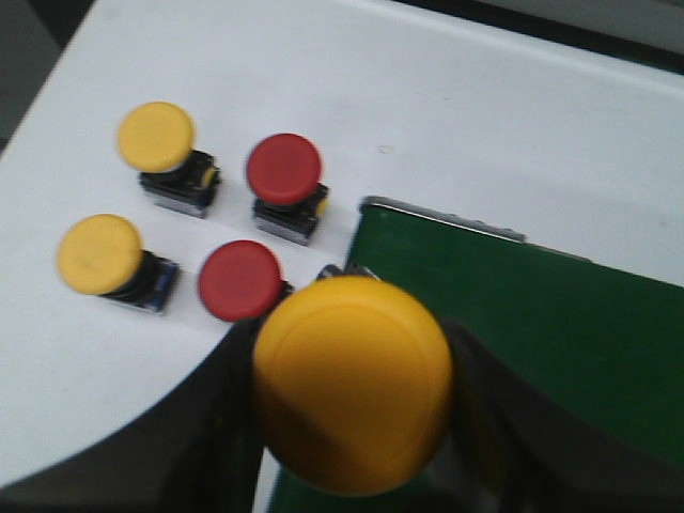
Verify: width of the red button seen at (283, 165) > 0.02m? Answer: Yes
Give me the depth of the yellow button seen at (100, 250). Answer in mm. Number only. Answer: 239
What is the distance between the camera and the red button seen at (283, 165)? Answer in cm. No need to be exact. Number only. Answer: 25
